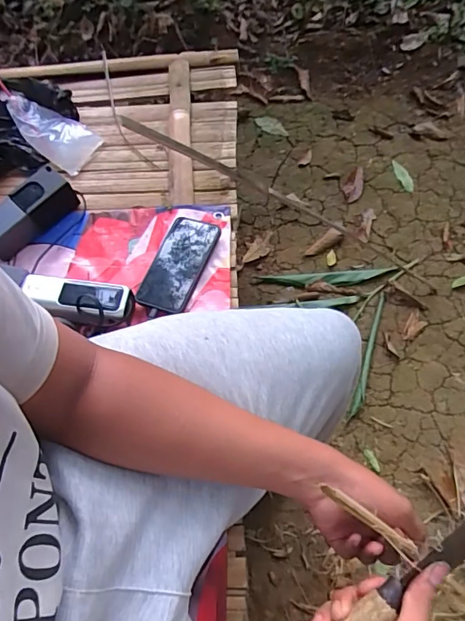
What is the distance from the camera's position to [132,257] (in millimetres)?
714

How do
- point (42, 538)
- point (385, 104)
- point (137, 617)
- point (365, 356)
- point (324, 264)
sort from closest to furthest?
point (42, 538)
point (137, 617)
point (365, 356)
point (324, 264)
point (385, 104)

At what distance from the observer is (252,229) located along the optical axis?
129.8 cm

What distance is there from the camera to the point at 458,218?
1.290m

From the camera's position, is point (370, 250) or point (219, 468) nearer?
point (219, 468)

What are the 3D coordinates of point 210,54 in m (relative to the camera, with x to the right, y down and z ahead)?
(-0.045, -0.483, 0.912)

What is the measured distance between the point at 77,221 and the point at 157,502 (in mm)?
499

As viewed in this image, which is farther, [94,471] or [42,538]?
[94,471]

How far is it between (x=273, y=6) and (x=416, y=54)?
554 millimetres

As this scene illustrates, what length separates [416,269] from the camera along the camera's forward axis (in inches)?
47.71

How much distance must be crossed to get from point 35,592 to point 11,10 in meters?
2.160

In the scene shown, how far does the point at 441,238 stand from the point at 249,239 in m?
0.507

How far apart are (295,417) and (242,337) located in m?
0.105

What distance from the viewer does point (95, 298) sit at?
24.53 inches

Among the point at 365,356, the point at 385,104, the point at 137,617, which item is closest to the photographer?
the point at 137,617

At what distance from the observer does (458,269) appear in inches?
47.96

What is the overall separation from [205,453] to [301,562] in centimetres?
65.5

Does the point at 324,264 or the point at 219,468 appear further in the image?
the point at 324,264

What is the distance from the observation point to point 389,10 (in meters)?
1.632

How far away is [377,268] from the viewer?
1.212m

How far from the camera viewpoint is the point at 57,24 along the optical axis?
1740 mm

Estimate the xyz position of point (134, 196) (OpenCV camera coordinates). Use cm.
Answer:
(-16.4, -18.5, 77.3)

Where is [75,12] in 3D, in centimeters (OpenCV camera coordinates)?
(-56.2, -105.2, 169.4)
